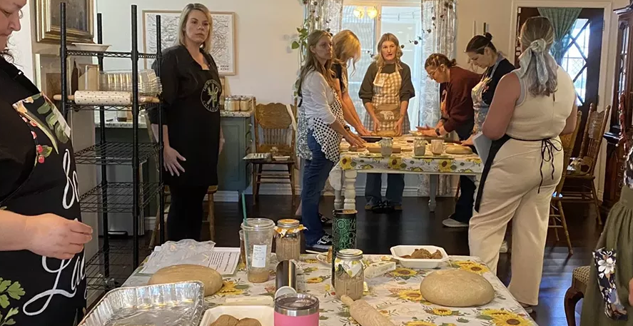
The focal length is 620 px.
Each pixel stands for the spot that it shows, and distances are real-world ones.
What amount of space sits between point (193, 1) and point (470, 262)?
15.7 ft

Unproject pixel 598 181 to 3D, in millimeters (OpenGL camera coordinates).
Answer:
(2769, -182, -5960)

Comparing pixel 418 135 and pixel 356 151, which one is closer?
pixel 356 151

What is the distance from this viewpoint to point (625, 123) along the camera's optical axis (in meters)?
5.17

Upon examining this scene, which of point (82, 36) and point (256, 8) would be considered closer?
point (82, 36)

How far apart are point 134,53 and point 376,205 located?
3061 millimetres

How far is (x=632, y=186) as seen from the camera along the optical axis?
1387 millimetres

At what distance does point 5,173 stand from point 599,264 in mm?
1341

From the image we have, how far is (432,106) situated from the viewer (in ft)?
19.6

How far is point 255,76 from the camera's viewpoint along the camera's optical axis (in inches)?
237

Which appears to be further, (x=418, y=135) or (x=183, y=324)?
(x=418, y=135)

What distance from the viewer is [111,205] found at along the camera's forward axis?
148 inches

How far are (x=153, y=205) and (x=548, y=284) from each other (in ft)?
8.90

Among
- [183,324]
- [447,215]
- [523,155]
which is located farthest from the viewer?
[447,215]

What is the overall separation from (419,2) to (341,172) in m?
3.07

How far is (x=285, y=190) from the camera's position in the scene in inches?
240

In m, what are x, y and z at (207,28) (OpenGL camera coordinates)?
(-0.55, 0.68, -3.14)

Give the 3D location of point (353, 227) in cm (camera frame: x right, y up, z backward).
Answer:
(10, -17, -165)

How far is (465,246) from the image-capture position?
4.30 m

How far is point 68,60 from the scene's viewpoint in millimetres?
2950

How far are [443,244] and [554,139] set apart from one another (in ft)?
5.60

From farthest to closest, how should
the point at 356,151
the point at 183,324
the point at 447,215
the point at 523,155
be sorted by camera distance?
1. the point at 447,215
2. the point at 356,151
3. the point at 523,155
4. the point at 183,324

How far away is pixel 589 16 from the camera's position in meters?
6.04
